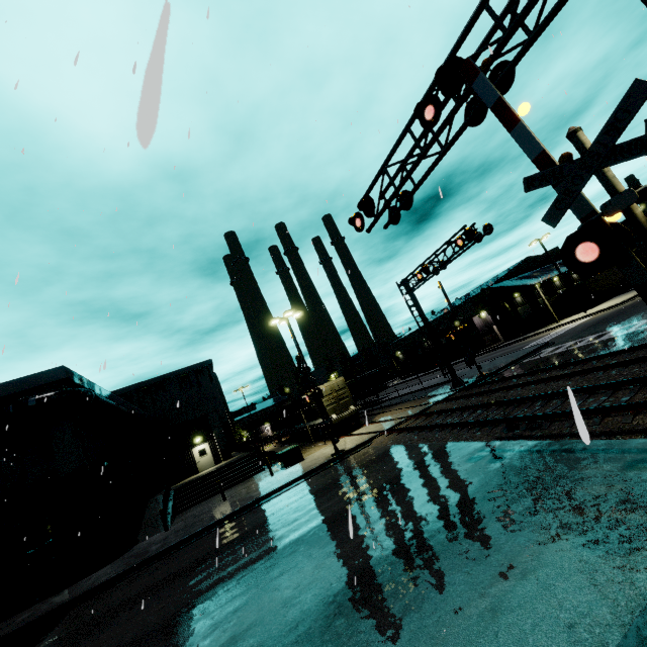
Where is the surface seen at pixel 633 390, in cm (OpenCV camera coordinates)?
(844, 183, 881)

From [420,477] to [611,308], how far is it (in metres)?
33.5

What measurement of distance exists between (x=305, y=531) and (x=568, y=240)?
986 cm

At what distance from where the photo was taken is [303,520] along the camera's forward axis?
35.2 feet

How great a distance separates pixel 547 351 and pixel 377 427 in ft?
44.6

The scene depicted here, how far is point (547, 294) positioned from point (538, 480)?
52.6m

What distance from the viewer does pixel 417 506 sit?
804 cm

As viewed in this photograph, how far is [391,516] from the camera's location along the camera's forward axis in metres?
8.16

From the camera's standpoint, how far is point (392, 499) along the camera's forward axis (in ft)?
30.0

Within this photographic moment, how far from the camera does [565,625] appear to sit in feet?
11.8

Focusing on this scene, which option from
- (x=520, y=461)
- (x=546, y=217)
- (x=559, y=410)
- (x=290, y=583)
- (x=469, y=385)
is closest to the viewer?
(x=546, y=217)

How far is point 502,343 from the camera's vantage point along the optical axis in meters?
45.6

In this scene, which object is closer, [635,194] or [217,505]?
[635,194]

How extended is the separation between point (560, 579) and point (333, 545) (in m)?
5.21

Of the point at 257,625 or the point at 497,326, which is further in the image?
the point at 497,326

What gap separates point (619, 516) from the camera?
482cm

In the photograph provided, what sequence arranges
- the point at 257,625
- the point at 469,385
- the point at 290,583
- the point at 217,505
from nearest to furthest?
the point at 257,625
the point at 290,583
the point at 217,505
the point at 469,385

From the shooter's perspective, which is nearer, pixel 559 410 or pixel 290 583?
pixel 290 583

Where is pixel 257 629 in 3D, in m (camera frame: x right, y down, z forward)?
(-1.22, 5.66, 5.98)

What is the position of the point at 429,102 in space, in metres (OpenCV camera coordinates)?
(2.40, -5.01, 7.34)

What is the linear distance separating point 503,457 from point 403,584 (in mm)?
4829

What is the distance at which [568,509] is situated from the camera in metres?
5.48

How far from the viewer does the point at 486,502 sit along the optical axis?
6801 mm
